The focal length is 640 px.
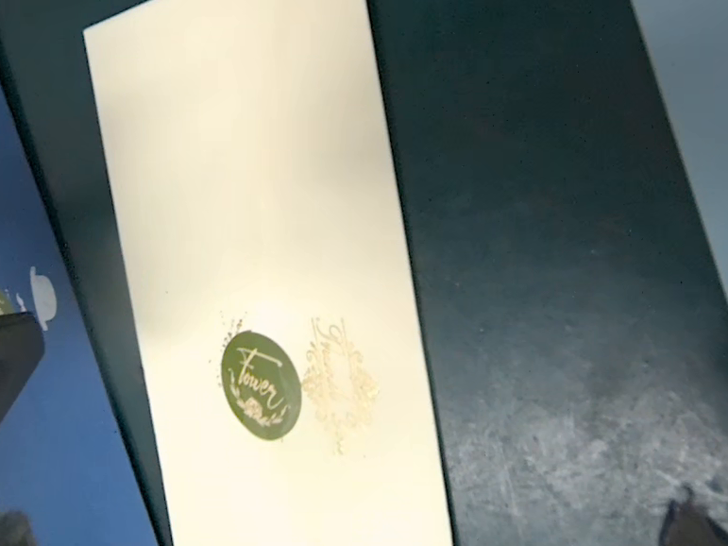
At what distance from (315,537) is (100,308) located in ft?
0.346

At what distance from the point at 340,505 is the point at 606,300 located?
0.306ft

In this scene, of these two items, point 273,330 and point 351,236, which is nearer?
point 351,236

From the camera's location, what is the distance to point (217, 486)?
8.33 inches

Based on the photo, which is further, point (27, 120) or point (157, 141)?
point (27, 120)

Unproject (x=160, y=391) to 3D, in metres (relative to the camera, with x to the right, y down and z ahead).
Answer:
(-0.069, 0.036, 0.218)

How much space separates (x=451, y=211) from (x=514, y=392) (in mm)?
41

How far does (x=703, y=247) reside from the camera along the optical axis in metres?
0.123

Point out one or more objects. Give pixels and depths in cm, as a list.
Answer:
- cream envelope [258,176]: 17.6 cm

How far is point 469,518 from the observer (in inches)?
6.46

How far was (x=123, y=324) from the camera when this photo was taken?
22.2 centimetres

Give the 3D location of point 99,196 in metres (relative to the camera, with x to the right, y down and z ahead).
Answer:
(-0.092, -0.026, 0.215)

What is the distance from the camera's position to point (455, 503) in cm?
16.5

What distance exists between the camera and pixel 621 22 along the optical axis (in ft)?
0.398

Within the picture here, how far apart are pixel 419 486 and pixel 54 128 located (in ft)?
0.551

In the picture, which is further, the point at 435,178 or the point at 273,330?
the point at 273,330

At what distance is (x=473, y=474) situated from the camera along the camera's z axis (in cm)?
16.1

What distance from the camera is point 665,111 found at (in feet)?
0.399
